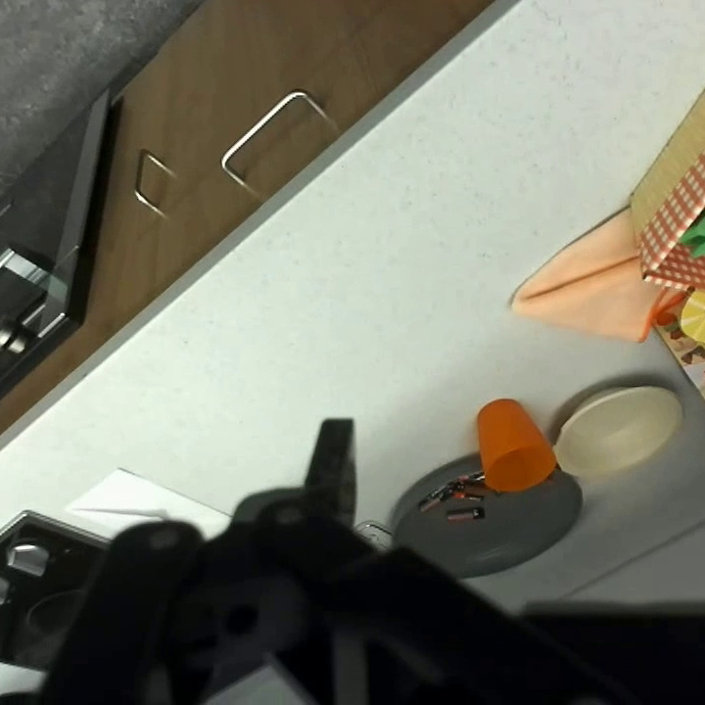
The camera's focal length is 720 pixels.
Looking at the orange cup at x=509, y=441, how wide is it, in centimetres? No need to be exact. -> The orange cup at x=509, y=441 is roughly 8 centimetres across.
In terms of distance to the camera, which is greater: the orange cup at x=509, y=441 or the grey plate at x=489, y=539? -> Out of the orange cup at x=509, y=441 and the grey plate at x=489, y=539, the one further from the camera is the grey plate.
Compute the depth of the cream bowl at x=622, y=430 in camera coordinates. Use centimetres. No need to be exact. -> From where the picture was taken, the cream bowl at x=622, y=430 is about 86 centimetres away.
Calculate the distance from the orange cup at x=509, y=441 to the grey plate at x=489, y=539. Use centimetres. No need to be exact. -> A straight line from the orange cup at x=509, y=441 to the grey plate at x=489, y=539 would be 22 centimetres long.
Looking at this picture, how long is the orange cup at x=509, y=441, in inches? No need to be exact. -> The actual length of the orange cup at x=509, y=441 is close to 4 inches.
